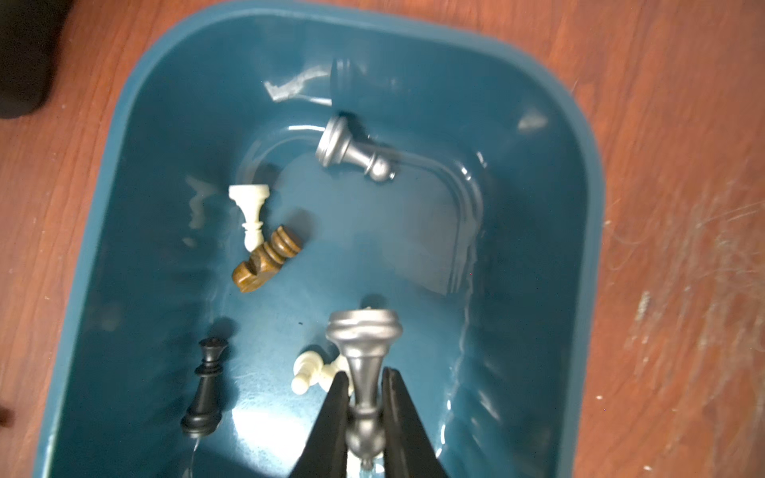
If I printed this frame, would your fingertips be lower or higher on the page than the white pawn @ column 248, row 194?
Lower.
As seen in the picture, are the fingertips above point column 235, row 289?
No.
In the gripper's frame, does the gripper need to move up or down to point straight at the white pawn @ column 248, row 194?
Up.
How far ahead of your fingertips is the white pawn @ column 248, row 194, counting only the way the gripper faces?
68 millimetres.
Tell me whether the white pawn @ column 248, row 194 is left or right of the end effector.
Left.
